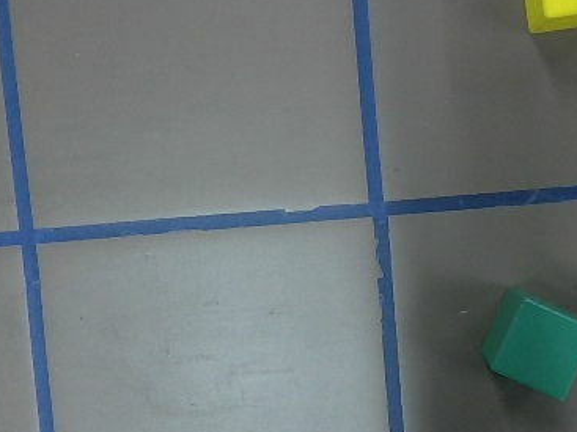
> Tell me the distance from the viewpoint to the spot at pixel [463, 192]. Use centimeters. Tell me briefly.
Close to 46.9 centimetres.
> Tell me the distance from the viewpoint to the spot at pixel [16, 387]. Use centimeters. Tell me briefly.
Close to 52.1 centimetres.
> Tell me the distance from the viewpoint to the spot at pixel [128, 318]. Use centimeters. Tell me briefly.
Close to 50.6 centimetres.
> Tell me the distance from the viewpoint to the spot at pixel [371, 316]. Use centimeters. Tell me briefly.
Close to 48.5 centimetres.
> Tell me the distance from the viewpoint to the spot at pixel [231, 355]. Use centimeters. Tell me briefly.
Close to 50.0 centimetres.
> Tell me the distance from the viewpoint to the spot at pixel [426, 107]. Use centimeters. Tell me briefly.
Close to 46.5 centimetres.
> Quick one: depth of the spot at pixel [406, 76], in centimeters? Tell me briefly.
That's 46.4 centimetres.
